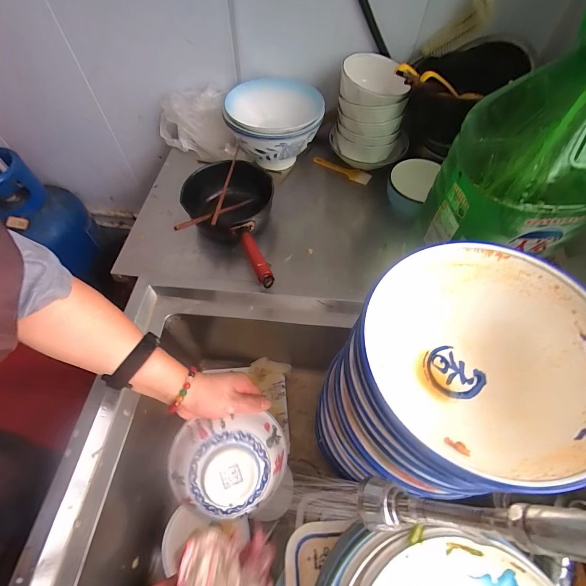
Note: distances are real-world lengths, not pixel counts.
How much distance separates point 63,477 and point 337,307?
1.505 feet

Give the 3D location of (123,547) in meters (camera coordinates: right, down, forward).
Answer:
(-0.276, 0.414, 0.505)

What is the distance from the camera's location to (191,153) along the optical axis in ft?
2.661

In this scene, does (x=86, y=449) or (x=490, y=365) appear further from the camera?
(x=86, y=449)

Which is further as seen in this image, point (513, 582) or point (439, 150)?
point (439, 150)

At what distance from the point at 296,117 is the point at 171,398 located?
72.3 cm

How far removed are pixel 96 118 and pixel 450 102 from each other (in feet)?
3.075

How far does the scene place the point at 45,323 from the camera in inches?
12.72

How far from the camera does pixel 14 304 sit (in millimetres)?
272

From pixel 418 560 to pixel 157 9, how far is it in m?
1.095

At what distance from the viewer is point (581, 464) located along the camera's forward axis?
21.9 cm

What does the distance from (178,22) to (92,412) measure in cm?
84.1

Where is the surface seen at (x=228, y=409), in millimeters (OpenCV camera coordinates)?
(-82, 147, 392)

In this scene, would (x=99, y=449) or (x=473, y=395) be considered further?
(x=99, y=449)

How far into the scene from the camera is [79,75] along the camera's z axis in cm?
80.0

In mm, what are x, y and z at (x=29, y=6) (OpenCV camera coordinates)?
(-590, -641, 693)

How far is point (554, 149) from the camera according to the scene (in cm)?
34.1

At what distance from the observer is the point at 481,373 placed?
32.9 cm

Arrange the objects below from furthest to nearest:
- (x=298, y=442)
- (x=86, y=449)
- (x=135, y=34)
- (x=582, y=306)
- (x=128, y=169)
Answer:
(x=128, y=169)
(x=135, y=34)
(x=298, y=442)
(x=86, y=449)
(x=582, y=306)

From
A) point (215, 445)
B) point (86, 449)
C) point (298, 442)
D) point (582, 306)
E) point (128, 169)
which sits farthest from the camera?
point (128, 169)

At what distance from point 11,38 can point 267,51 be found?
0.635 metres

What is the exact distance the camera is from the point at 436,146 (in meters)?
0.715

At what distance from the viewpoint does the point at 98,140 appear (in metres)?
0.964
